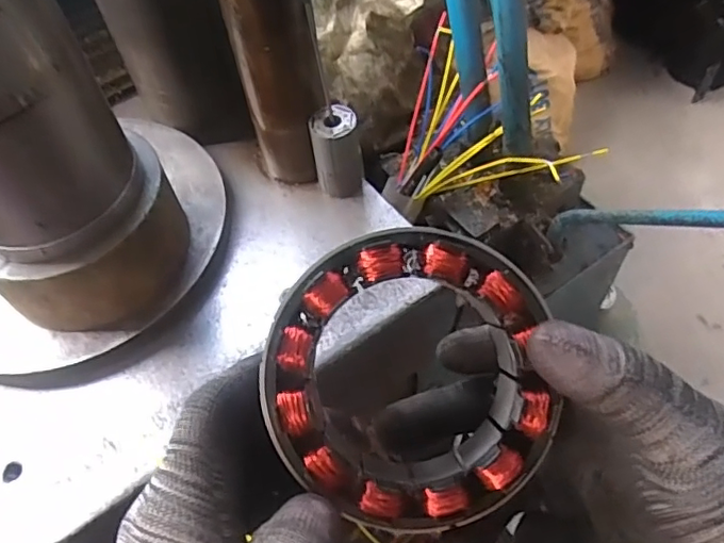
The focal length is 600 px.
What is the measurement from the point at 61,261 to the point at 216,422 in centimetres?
22.2

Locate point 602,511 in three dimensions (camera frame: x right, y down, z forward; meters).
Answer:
(0.099, 0.099, 0.249)

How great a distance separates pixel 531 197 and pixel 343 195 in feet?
0.691

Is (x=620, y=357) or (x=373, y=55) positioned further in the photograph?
(x=373, y=55)

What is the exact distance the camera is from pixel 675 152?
1117mm

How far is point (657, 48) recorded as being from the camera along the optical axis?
48.92 inches

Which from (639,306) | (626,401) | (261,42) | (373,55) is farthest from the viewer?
(639,306)

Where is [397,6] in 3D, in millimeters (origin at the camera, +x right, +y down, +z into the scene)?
(38, -287, 651)

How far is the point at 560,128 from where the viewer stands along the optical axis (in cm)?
105.9

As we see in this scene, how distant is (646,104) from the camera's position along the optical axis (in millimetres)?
1199

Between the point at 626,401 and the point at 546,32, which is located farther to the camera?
the point at 546,32

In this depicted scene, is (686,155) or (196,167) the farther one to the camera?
(686,155)

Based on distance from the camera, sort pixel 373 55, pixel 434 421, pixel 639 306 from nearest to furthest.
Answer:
pixel 434 421
pixel 373 55
pixel 639 306

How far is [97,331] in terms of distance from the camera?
435 mm

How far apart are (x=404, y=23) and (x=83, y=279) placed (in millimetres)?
447

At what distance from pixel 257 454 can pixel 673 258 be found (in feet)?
2.929

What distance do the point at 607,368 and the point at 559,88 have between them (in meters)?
0.917

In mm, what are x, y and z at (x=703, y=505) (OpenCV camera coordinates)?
(112, 77, 199)

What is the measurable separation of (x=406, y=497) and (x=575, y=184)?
0.494m

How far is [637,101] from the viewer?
1205 millimetres

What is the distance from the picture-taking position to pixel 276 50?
1.422 ft

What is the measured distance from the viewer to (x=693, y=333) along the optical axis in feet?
2.986

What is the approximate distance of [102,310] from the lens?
1.365 ft
